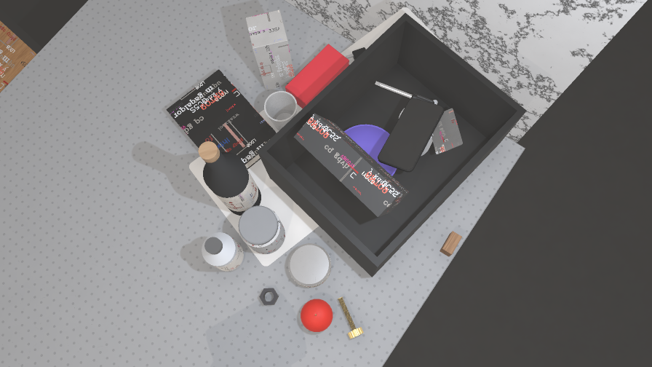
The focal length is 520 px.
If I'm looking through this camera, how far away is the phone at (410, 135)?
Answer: ~978 mm.
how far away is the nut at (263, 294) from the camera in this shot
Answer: ~1027 mm.
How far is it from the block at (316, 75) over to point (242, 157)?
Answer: ~239 mm.
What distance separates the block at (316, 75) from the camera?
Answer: ~1123 mm.
